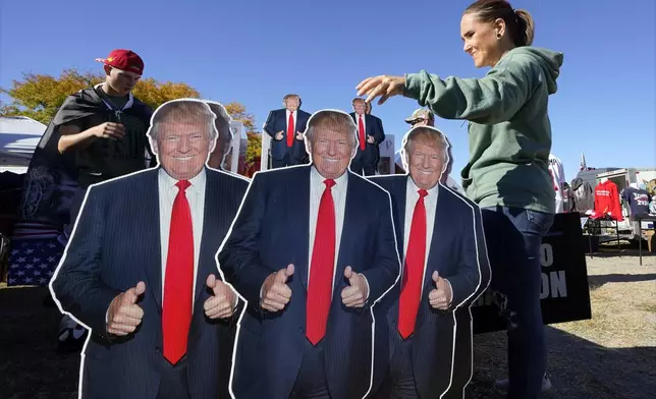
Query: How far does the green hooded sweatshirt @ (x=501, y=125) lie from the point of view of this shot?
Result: Roughly 213 cm.
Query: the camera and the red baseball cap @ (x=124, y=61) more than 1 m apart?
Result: Yes
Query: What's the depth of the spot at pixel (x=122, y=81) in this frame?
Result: It's roughly 228 cm from the lens.
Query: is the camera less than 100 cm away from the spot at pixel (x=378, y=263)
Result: No
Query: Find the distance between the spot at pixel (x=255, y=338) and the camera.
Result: 183 cm from the camera.
